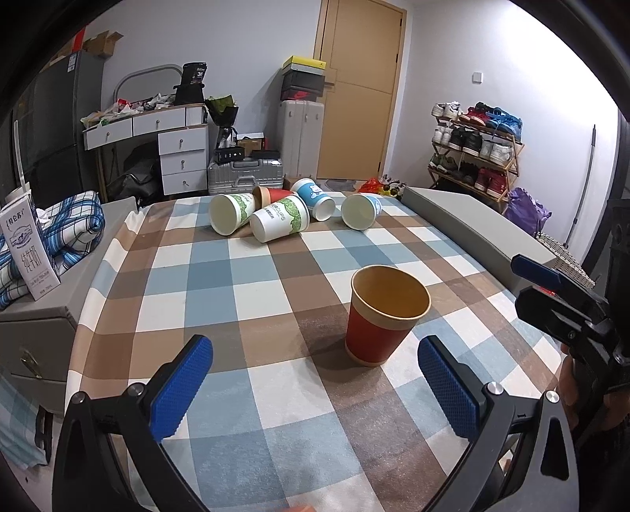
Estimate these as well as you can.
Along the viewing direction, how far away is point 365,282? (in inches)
approx. 8.8 inches
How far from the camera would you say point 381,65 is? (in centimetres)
approx. 166.3 centimetres
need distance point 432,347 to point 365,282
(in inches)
approx. 5.2 inches
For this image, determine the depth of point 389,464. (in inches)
approx. 5.6 inches
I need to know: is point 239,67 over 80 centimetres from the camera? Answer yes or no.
yes
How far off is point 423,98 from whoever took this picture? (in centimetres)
approx. 168.2 centimetres
